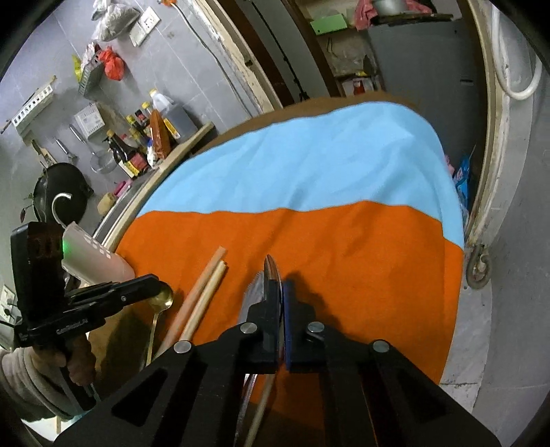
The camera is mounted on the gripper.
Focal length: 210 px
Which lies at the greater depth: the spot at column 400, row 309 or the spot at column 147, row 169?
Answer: spot at column 147, row 169
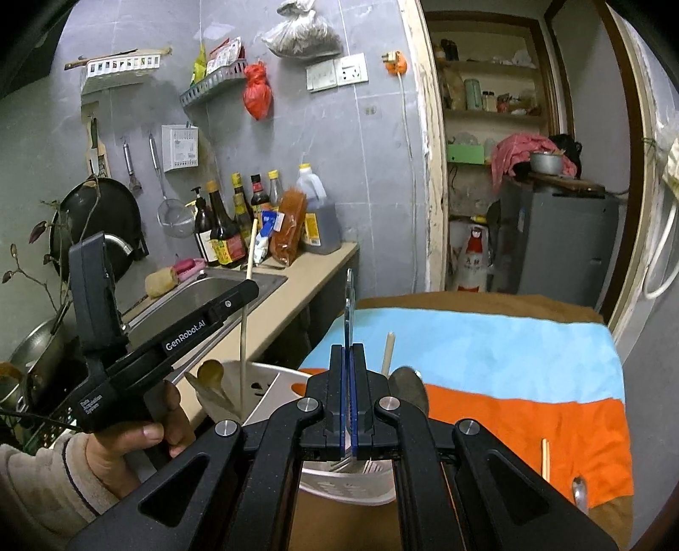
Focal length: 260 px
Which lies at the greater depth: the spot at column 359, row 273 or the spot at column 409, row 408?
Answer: spot at column 359, row 273
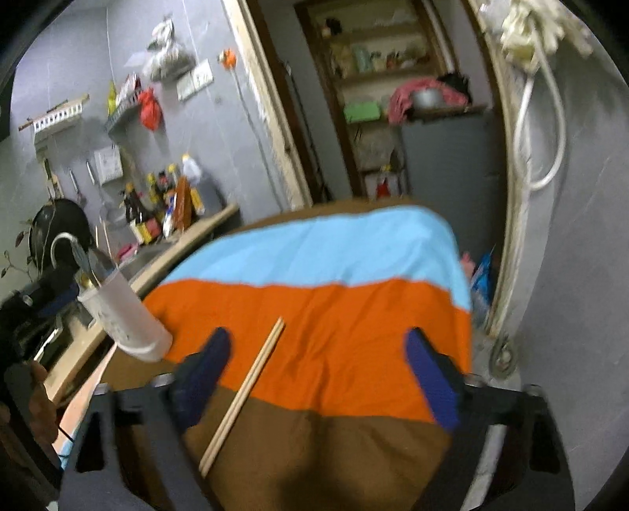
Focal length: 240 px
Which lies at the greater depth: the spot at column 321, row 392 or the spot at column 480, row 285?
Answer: spot at column 480, row 285
